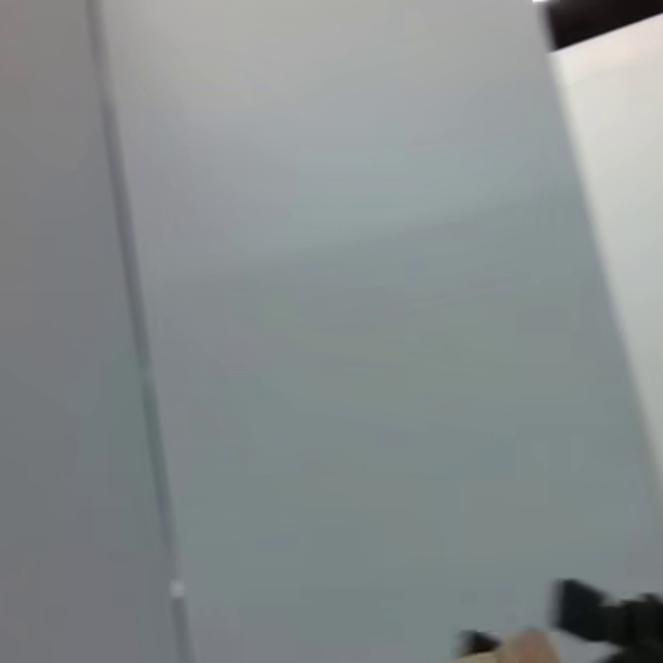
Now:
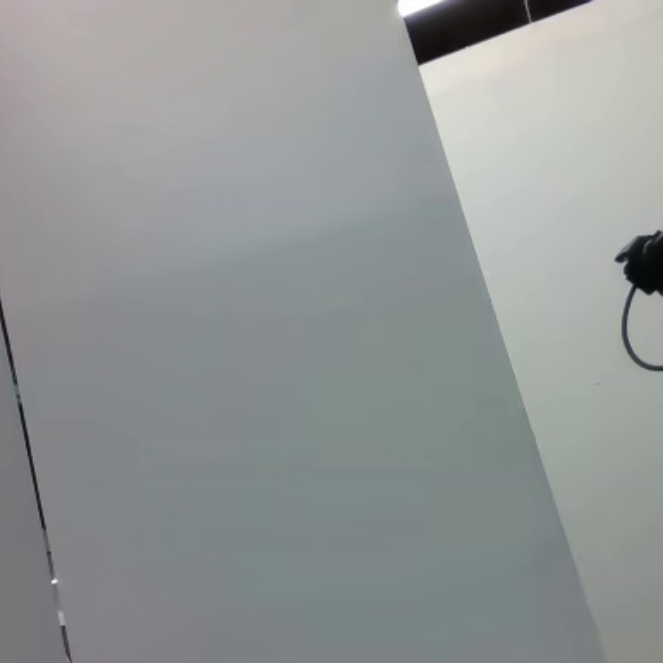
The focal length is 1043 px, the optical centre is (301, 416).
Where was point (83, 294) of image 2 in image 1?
[214, 273]
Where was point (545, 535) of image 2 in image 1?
[655, 527]
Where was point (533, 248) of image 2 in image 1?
out of view
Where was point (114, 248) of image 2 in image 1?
[245, 230]
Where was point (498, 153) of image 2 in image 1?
[637, 143]
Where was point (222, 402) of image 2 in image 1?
[340, 382]
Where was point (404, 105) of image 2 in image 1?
[535, 95]
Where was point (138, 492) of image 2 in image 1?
[256, 463]
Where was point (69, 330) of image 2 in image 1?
[199, 307]
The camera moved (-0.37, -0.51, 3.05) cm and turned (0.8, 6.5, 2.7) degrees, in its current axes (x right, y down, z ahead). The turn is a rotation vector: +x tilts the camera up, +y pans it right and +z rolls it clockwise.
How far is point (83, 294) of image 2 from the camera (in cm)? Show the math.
Match in image 1: (214, 273)
Lens distortion: small
With the camera's turn undone = (214, 273) rotated by (-0.8, -6.5, -2.7) degrees = (87, 293)
Disparity in x = 87 - 83 = 4 px, too small to triangulate
Depth ≈ 90.7 cm
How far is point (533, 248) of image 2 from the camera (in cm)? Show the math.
Match in image 1: out of view, so can't triangulate
Depth ≈ 267.2 cm
